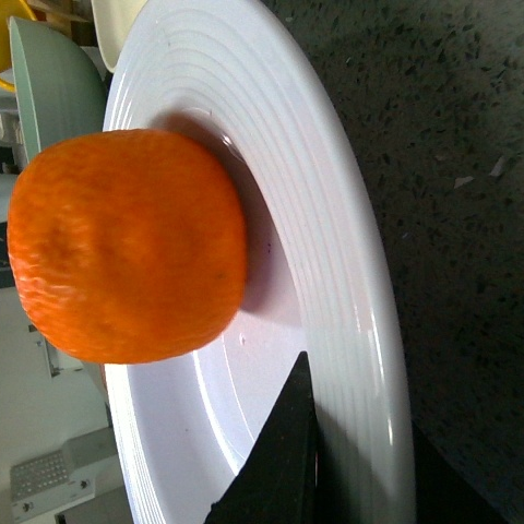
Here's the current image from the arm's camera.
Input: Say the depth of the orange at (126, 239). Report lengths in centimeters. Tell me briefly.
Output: The distance from the camera to the orange at (126, 239) is 11 centimeters.
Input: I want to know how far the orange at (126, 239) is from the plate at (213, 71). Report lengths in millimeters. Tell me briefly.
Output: The straight-line distance between the orange at (126, 239) and the plate at (213, 71) is 47 millimeters.
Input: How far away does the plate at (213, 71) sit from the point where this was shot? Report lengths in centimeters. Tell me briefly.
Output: In this image, the depth of the plate at (213, 71) is roughly 10 centimeters.
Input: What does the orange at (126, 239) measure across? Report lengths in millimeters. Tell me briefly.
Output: The true width of the orange at (126, 239) is 64 millimeters.
